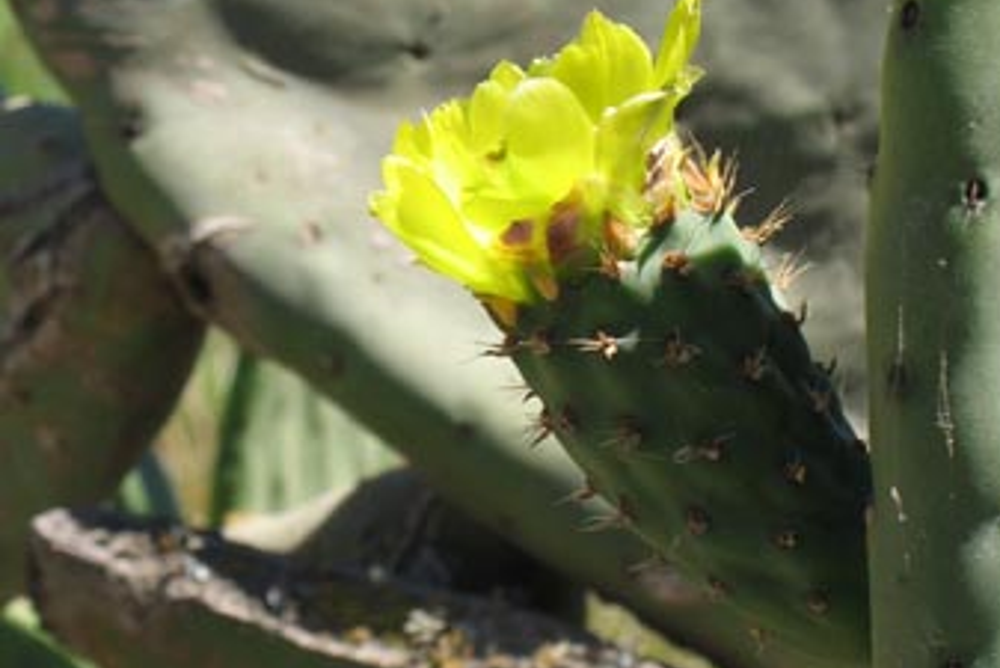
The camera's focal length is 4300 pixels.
Q1. Is the flower petal at (600, 63)'s width under 4.7 centimetres?
A1. yes

